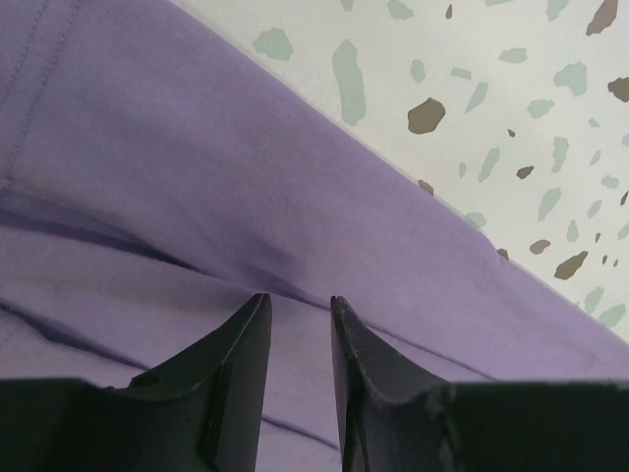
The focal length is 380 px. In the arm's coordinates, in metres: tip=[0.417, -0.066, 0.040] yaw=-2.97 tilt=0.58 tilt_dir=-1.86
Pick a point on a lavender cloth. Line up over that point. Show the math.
Lavender cloth: at (173, 186)
Going straight down, the gripper lands at: (284, 274)
Error right in the image ≈ -0.042 m
Error up in the image ≈ 0.042 m
Image right, in the arm's axes = (cos(yaw), sin(yaw)) = (cos(-2.97), sin(-2.97)) = (-0.985, -0.171)
Image up, in the arm's axes = (-sin(yaw), cos(yaw)) = (0.171, -0.985)
Move = error right × image right + error up × image up = -0.042 × (-0.985, -0.171) + 0.042 × (0.171, -0.985) = (0.049, -0.034) m
Goal = tip + move = (0.417, -0.066) + (0.049, -0.034) = (0.466, -0.100) m
Length of the move = √(0.049² + (-0.034)²) = 0.060 m
Lined up before moving (within 0.02 m)? 0.060 ≥ 0.02, so no
